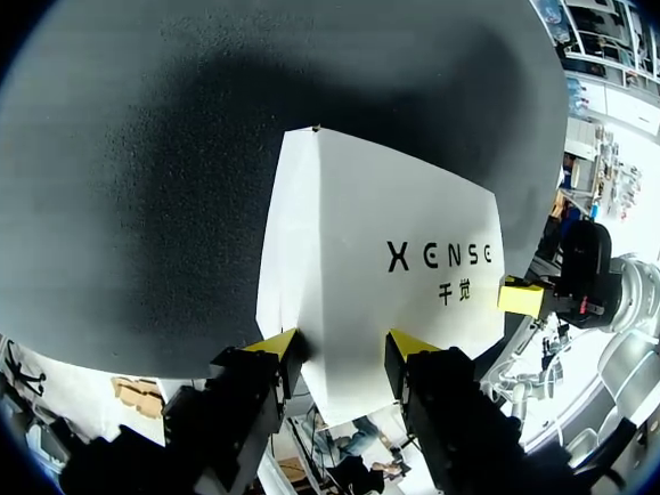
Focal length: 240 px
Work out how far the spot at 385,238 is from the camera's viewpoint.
Maybe 5.0 inches.
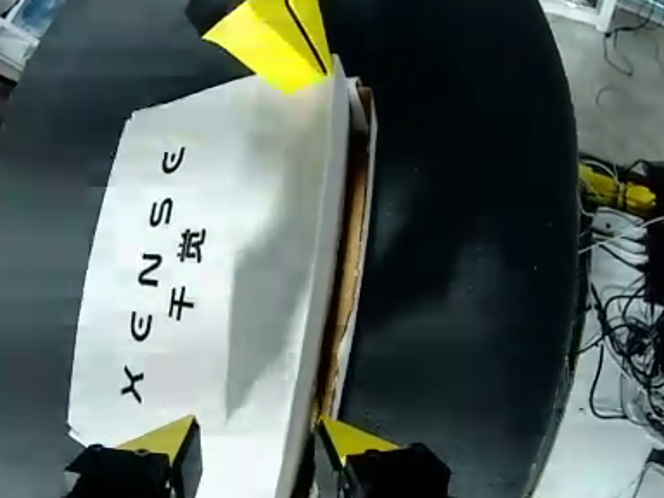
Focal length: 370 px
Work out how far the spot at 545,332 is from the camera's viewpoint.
Maybe 5.5 inches.
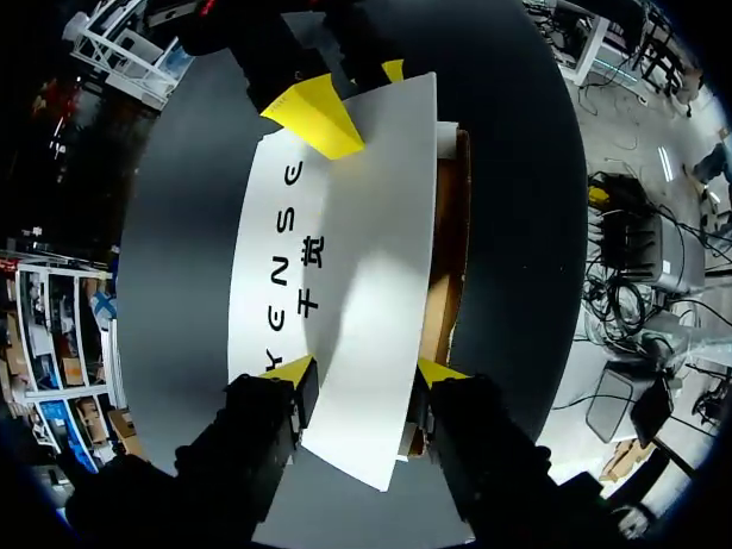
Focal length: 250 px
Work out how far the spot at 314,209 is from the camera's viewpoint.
Maybe 4.4 inches.
